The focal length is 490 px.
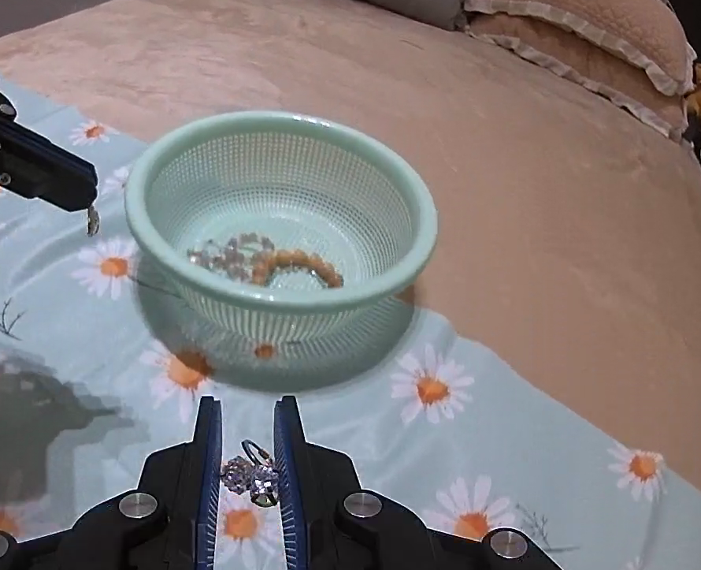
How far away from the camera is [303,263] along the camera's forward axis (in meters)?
0.368

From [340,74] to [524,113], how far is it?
0.330 m

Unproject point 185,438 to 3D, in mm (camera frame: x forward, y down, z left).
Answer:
(254, 88, 91)

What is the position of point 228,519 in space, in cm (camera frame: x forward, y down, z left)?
(22.9, 12.4, 6.0)

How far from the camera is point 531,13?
3.618ft

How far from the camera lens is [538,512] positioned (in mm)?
261

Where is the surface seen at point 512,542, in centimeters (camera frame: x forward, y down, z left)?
(6.7, 4.0, -2.8)

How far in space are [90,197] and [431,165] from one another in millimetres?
427

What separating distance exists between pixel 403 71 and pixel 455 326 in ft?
1.883

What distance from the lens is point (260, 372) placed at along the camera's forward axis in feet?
0.978

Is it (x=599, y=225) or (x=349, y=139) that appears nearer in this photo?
(x=349, y=139)

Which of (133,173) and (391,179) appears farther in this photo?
(391,179)

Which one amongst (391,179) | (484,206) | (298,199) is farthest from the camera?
(484,206)

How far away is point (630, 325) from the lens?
1.379 feet

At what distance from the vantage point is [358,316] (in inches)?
13.61

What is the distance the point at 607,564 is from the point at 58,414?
0.354 m

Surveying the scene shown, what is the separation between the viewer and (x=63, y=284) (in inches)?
11.86

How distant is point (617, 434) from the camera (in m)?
0.320

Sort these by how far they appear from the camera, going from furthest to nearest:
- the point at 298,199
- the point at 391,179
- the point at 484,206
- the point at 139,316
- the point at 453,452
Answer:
the point at 484,206 > the point at 298,199 > the point at 391,179 > the point at 139,316 > the point at 453,452

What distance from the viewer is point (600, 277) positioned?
462 millimetres

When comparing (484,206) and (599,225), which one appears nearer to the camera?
(484,206)

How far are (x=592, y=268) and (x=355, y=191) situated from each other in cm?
27.1

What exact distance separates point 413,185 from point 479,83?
0.612 m
